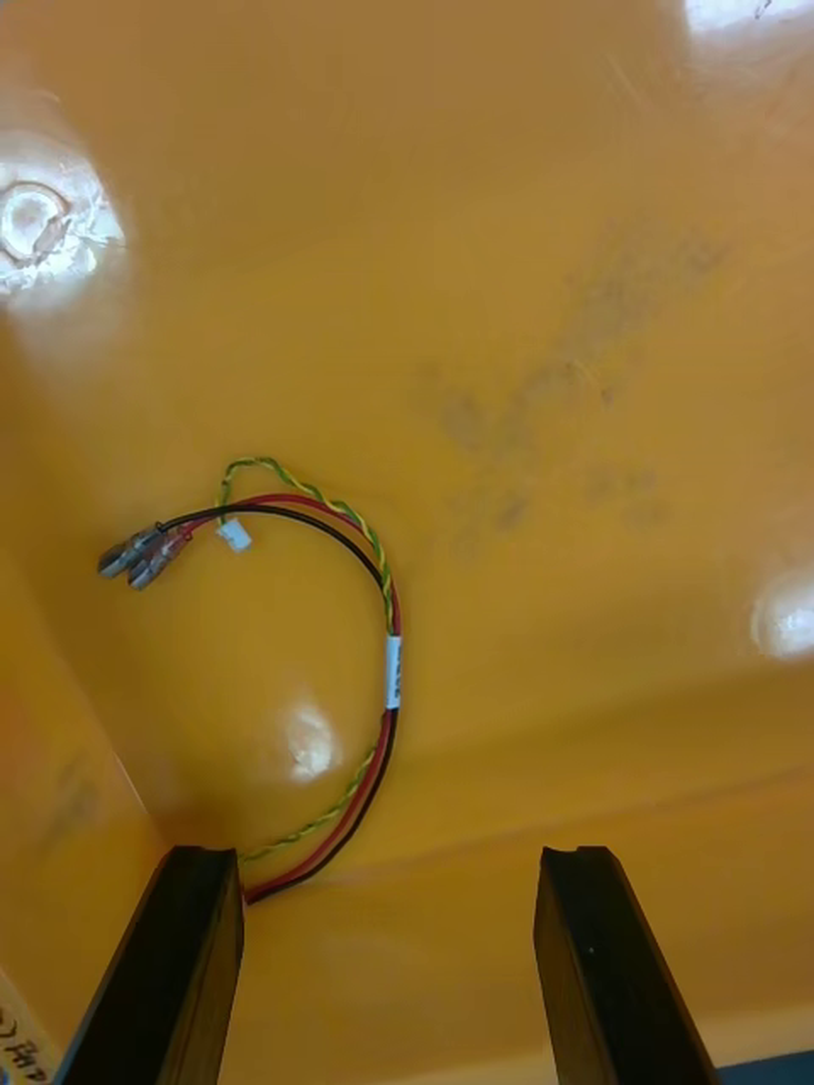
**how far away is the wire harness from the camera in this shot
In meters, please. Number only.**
0.179

